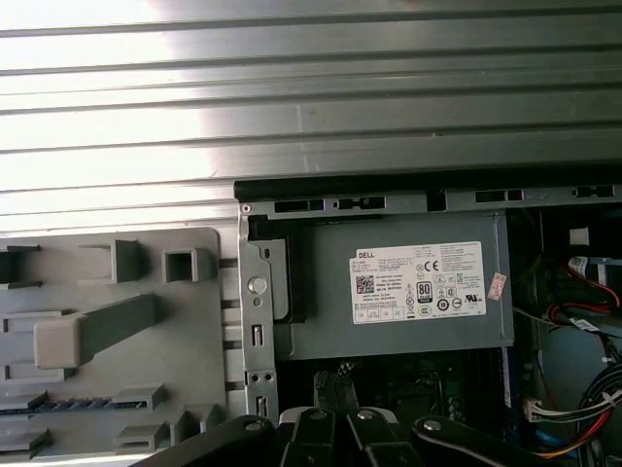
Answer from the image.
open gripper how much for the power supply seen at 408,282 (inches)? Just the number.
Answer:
3.1
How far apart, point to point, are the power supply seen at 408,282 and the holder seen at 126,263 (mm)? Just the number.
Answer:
256
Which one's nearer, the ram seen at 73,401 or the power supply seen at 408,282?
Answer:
power supply
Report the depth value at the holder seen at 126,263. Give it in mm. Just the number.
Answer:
348
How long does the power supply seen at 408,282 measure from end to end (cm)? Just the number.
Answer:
13.4
